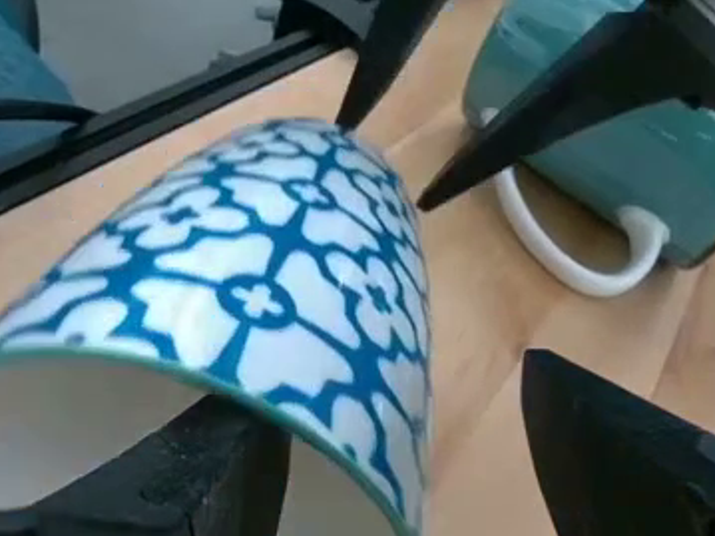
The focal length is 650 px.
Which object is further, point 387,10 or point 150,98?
point 150,98

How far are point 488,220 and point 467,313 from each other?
5.1cm

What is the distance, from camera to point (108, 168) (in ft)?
0.67

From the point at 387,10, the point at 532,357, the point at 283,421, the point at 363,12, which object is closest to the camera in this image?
the point at 283,421

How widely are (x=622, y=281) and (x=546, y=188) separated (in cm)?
5.7

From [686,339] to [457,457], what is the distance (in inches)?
4.67

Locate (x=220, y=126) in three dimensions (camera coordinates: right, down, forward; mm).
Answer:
(-50, -51, 234)

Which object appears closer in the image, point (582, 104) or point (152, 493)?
point (152, 493)

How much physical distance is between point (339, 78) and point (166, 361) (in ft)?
0.72

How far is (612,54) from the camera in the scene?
0.510 ft

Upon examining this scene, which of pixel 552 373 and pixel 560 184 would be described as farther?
pixel 560 184

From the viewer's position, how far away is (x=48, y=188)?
0.632 feet

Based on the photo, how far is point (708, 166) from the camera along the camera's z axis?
0.23 metres

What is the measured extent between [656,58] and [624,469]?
113 millimetres

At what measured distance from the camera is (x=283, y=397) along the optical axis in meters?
0.08

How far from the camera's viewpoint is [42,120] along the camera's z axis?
0.21 m

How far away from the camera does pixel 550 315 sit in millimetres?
229

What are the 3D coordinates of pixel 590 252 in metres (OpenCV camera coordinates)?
(0.093, -0.006, 0.259)

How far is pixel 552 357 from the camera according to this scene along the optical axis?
0.10 m

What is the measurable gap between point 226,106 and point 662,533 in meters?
0.21

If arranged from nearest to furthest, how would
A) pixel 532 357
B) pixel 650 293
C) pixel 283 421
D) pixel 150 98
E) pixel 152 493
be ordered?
pixel 152 493 < pixel 283 421 < pixel 532 357 < pixel 150 98 < pixel 650 293

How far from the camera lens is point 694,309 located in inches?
10.15

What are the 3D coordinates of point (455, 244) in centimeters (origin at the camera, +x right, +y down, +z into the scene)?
(3.6, -0.9, 23.6)
